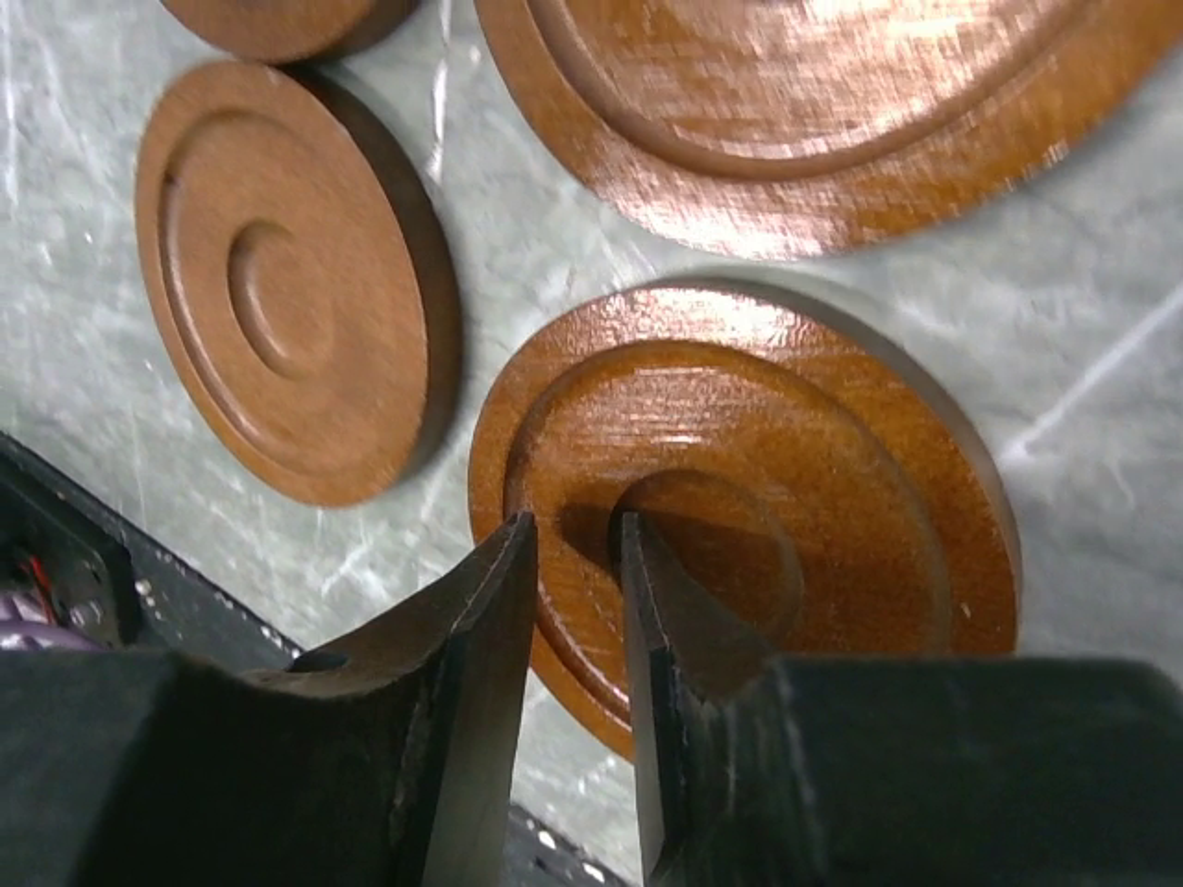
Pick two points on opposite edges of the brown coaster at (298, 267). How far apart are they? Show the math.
Actual size ≈ 10.4 cm
Edge pixels: (217, 63), (380, 489)
Apparent size = sqrt((380 - 217)^2 + (489 - 63)^2) = 456 px
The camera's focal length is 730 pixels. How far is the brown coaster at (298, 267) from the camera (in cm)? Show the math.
Distance from the camera = focal length * actual size / apparent size = 730 * 10.4 / 456 = 16.6 cm
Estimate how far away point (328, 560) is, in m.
0.225
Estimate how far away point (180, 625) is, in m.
0.297
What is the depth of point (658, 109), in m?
0.113
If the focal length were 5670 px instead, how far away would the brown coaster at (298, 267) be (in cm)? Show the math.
Distance from the camera = focal length * actual size / apparent size = 5670 * 10.4 / 456 = 129.3 cm
